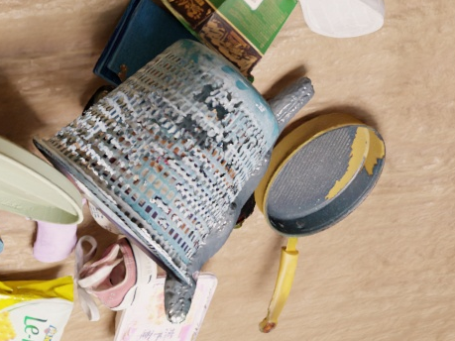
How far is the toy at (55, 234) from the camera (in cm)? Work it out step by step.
Opposite edges: (82, 199), (35, 258)
True span ≈ 10.0 cm
Span in the image = √((82 − 35)² + (258 − 199)²) = 75 px
Focal length ≈ 910 px
Distance from the camera = focal length × true span / span in the image = 910 × 10.0 / 75 = 121.3 cm
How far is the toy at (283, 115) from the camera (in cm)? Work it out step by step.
Opposite edges: (302, 77), (166, 316)
True span ≈ 35.0 cm
Span in the image = √((302 − 166)² + (316 − 77)²) = 275 px
Distance from the camera = focal length × true span / span in the image = 910 × 35.0 / 275 = 115.8 cm
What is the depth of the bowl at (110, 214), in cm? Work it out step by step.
Opposite edges: (79, 189), (143, 229)
True span ≈ 9.8 cm
Span in the image = √((143 − 79)² + (229 − 189)²) = 75 px
Distance from the camera = focal length × true span / span in the image = 910 × 9.8 / 75 = 118.9 cm
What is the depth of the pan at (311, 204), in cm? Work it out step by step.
Opposite edges: (385, 147), (260, 324)
True span ≈ 31.1 cm
Span in the image = √((385 − 260)² + (324 − 147)²) = 217 px
Distance from the camera = focal length × true span / span in the image = 910 × 31.1 / 217 = 130.4 cm
